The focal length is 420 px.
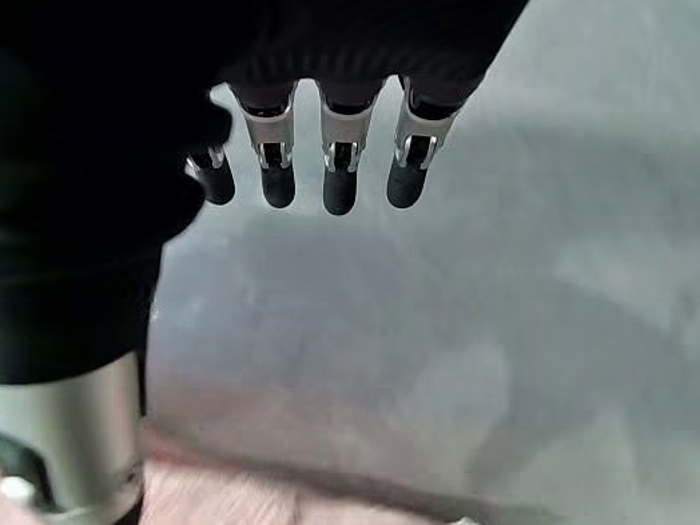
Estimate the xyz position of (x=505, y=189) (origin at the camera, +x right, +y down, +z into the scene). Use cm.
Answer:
(8.7, -4.1, 25.9)

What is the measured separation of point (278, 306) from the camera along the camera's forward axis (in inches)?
9.21

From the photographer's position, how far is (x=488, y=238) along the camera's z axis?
257 mm

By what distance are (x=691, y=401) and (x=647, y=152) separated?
0.152m

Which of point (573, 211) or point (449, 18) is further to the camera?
point (573, 211)

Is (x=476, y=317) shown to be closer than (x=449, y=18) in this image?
No

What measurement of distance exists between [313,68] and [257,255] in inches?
6.40

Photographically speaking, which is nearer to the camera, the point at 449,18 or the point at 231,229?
the point at 449,18

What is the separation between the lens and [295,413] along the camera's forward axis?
23.4 centimetres

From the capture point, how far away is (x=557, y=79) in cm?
26.5

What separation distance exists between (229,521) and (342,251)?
0.488 ft

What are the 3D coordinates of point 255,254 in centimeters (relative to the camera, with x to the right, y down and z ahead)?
(-5.3, -0.4, 23.3)

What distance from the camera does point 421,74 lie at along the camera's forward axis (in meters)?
0.088

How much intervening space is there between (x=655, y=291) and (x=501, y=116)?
0.139 m

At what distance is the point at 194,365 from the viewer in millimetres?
225

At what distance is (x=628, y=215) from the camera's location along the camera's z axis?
271mm

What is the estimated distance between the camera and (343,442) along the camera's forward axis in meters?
0.238

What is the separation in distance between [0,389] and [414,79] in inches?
3.66

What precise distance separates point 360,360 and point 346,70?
184 millimetres

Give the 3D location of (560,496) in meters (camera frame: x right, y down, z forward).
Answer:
(0.126, 0.141, 0.259)

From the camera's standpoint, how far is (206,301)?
227 millimetres
